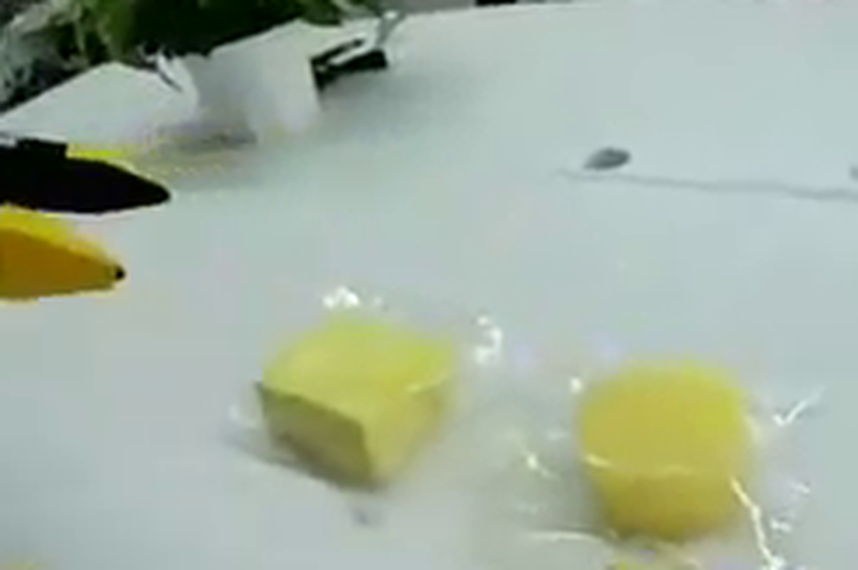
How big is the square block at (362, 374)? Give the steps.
Physical span ≈ 8.6 cm
Edges: (317, 466), (389, 322)
Span in pixels = √((389 − 317)² + (466 − 322)²) = 161 px
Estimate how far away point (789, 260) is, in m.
0.393
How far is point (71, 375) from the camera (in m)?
0.531
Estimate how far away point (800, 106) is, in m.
0.563
